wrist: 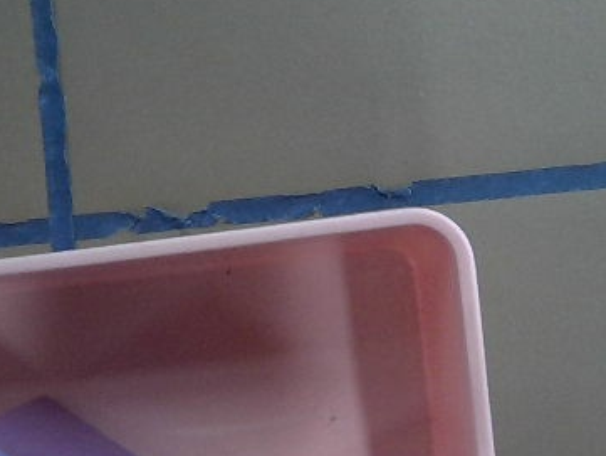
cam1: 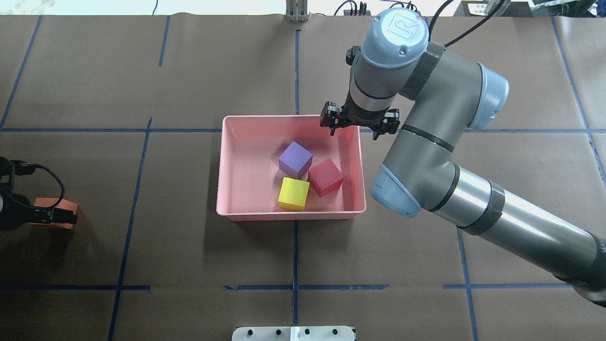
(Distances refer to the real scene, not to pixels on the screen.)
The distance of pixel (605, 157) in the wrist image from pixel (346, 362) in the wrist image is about 12.8 centimetres.
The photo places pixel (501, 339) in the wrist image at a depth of 29.8 centimetres.
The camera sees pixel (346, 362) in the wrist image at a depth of 30.1 centimetres.
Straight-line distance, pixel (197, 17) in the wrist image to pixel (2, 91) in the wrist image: 8.4 centimetres.
